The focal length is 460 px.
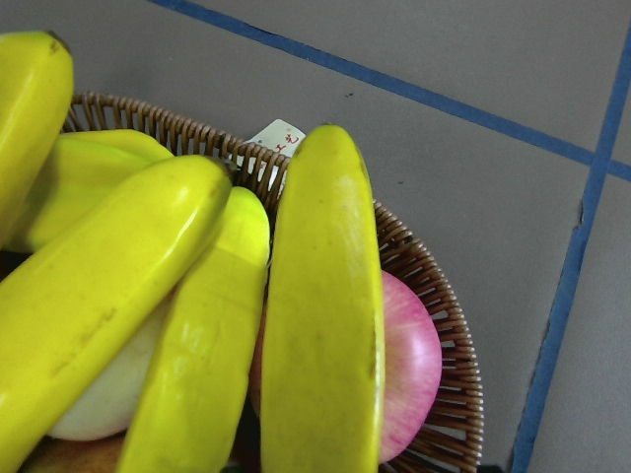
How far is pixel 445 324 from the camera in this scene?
0.692 ft

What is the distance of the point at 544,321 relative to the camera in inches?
10.05

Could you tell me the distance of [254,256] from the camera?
0.609 ft

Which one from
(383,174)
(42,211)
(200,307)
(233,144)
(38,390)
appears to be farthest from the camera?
(383,174)

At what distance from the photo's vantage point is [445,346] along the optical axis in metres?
0.22

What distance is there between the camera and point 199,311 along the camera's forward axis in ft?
0.54

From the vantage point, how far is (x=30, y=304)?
135mm

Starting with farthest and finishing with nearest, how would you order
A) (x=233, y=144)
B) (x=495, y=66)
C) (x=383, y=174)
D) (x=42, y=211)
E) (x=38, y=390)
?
1. (x=495, y=66)
2. (x=383, y=174)
3. (x=233, y=144)
4. (x=42, y=211)
5. (x=38, y=390)

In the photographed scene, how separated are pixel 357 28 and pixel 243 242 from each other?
18.7 cm

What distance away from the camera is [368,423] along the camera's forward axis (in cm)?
12.9

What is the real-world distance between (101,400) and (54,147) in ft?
0.35

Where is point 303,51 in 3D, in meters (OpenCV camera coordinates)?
(-0.009, -0.117, 0.291)

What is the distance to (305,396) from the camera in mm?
135

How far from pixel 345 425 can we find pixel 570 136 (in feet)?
0.80

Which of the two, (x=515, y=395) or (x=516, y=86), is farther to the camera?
(x=516, y=86)

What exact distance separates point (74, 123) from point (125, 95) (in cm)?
5.6

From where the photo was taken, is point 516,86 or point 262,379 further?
point 516,86

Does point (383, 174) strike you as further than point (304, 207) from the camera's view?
Yes

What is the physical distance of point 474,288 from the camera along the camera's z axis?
0.26 m

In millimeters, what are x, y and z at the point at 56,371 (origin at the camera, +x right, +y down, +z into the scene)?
(-77, 40, 134)

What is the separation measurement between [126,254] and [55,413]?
5.3cm

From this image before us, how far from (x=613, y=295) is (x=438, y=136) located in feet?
0.45

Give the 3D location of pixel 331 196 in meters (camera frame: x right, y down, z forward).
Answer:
(0.005, -0.013, 0.151)
